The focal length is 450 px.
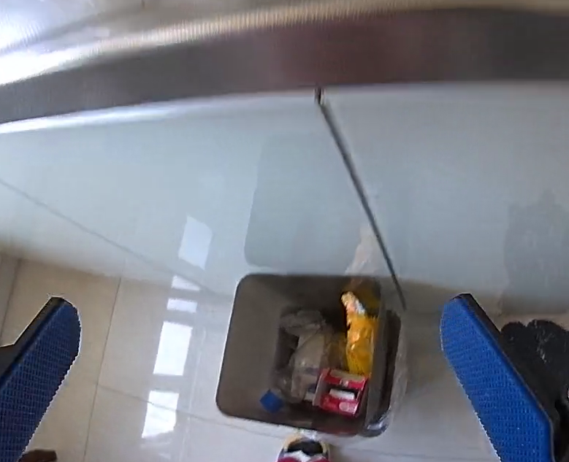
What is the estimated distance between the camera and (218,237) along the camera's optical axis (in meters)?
0.476

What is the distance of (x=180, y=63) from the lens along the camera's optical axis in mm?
147

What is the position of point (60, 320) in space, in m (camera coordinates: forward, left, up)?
(0.089, 0.048, -0.021)

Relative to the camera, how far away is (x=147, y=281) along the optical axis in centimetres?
104.7

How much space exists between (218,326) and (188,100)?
866 mm

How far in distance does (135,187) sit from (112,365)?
2.784ft

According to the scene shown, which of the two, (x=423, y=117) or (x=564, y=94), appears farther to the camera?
(x=423, y=117)

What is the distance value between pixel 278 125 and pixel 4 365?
18.4 centimetres

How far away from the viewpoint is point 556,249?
1.212 ft

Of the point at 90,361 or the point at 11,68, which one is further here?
the point at 90,361

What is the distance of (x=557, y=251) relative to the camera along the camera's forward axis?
14.89 inches

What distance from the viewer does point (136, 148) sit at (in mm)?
279

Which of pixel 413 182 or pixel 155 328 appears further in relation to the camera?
pixel 155 328

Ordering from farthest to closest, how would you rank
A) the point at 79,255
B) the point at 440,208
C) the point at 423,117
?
the point at 79,255, the point at 440,208, the point at 423,117

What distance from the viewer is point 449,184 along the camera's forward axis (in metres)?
0.268

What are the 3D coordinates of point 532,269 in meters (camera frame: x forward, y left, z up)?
(0.452, -0.279, -0.050)

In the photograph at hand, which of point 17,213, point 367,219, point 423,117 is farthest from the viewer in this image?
point 17,213

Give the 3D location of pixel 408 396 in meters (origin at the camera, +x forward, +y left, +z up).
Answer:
(0.804, -0.240, -0.322)

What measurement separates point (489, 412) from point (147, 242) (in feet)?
1.771

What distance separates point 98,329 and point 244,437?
0.485 m

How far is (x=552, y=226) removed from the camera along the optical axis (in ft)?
1.037

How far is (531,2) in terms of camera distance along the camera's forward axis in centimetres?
9.8

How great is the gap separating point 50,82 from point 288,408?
1.812ft
